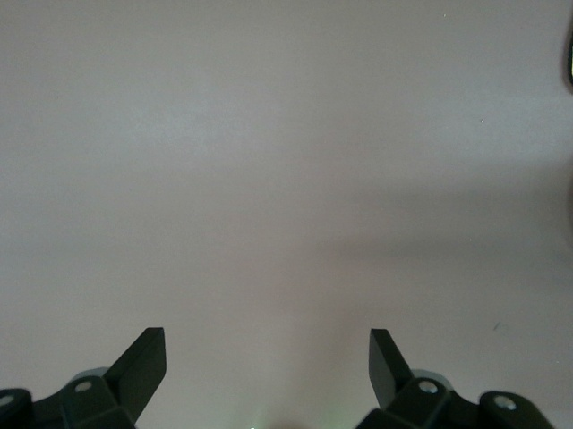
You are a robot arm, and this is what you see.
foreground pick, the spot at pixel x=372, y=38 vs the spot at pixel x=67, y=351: the spot at pixel x=372, y=38
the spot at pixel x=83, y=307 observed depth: 26.4 in
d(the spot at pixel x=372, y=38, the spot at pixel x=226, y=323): 22.4 in
